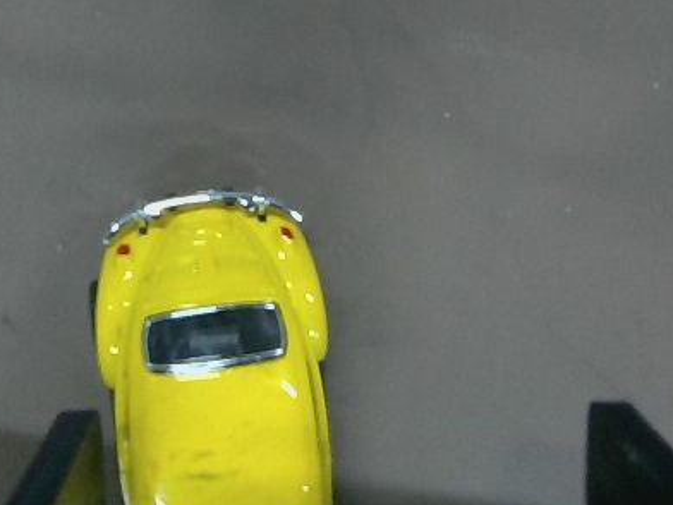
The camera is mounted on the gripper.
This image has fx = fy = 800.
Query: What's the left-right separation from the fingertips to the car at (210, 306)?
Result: left 2.5cm
